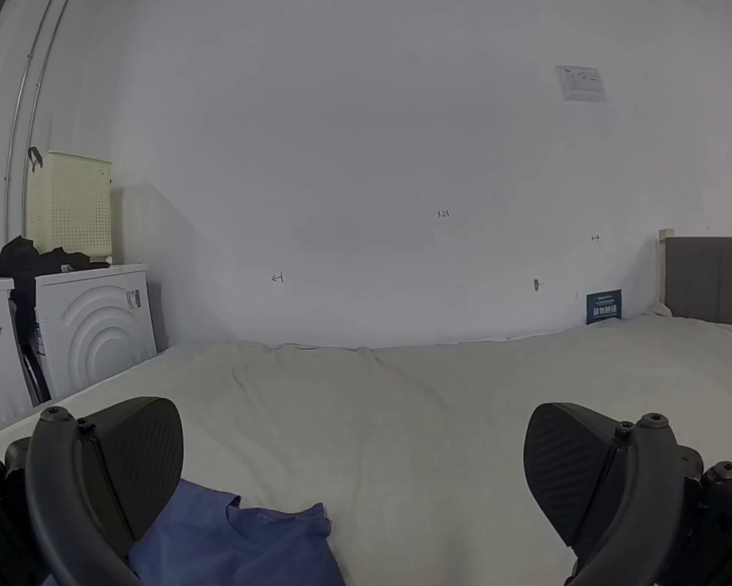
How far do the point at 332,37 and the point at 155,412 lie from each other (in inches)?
56.80

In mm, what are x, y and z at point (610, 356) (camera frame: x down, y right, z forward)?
(206, 688, 744)

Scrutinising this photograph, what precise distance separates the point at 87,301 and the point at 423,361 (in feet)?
3.773

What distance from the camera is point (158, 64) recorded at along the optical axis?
3.771 ft

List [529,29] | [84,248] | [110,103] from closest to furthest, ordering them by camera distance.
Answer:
1. [529,29]
2. [84,248]
3. [110,103]

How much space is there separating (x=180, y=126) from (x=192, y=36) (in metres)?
0.514

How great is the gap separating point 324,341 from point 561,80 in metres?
1.422

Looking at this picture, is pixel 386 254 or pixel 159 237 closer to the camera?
pixel 386 254

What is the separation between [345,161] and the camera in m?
1.124

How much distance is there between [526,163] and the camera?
1.037m

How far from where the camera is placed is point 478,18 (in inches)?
37.16

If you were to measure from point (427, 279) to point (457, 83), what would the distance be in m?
0.760

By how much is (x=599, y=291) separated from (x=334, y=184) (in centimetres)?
112.3

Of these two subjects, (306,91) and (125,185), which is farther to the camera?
(125,185)

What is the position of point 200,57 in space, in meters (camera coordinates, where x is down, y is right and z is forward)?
(-1.091, -0.798, 1.118)

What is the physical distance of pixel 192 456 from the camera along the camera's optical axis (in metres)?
0.498

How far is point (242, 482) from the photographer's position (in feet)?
1.466

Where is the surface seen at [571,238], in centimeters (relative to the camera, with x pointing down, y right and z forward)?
(-18.1, 77.9, 105.9)

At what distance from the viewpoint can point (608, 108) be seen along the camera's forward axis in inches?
37.01

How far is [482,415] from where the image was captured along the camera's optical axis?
61.9 centimetres

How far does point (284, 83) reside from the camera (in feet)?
3.600

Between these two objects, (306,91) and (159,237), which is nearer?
(306,91)

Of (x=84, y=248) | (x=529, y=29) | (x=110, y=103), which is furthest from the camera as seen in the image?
(x=110, y=103)
